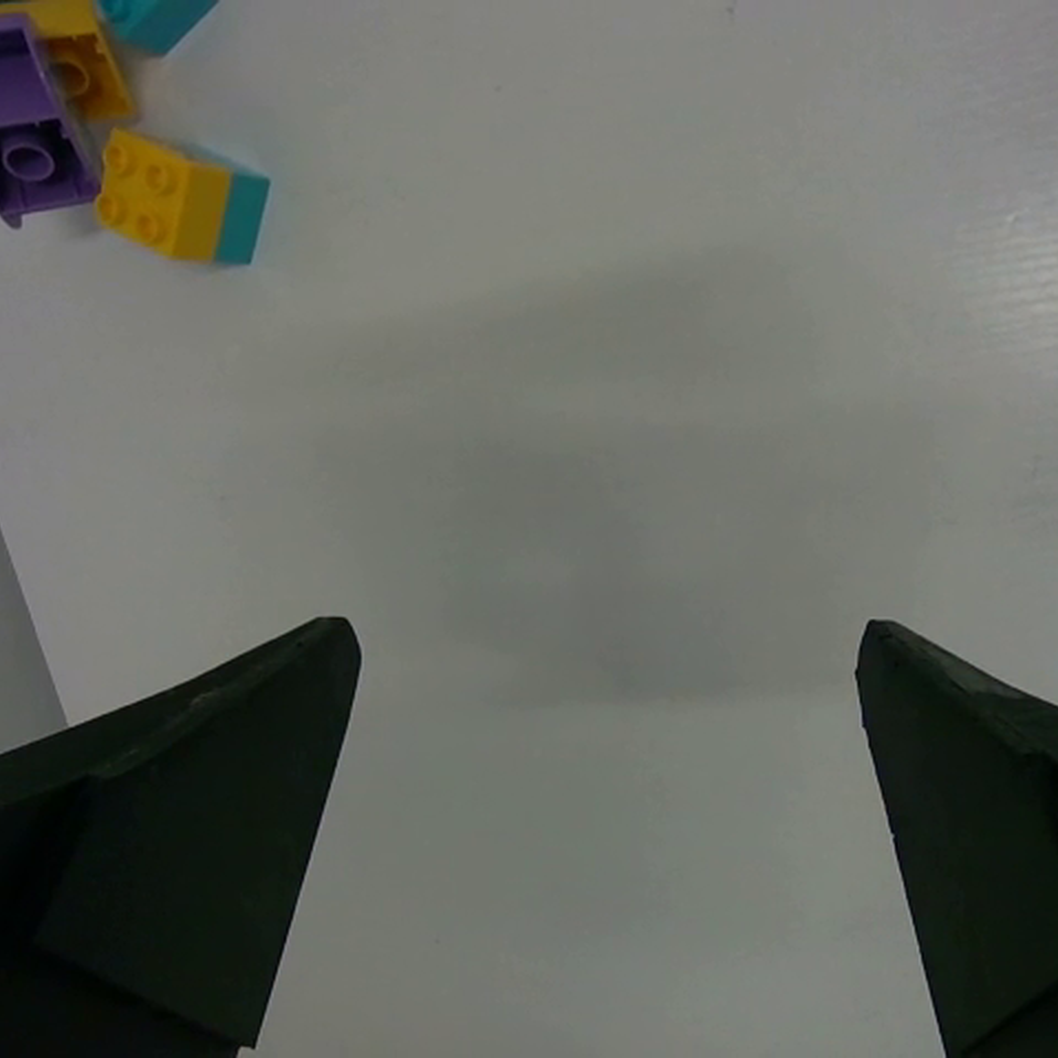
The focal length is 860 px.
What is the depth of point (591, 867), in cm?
33.6
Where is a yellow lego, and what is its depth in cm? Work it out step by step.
Pixel: (162, 199)
Edge pixels: (144, 243), (179, 152)
Size in pixels = sqrt((179 - 144)**2 + (243 - 152)**2) = 97 px
True size ~ 3.1 cm
Distance = focal length * true size / size in pixels = 860 * 3.1 / 97 = 27.5 cm
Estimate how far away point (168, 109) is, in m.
0.307
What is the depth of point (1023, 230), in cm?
23.9
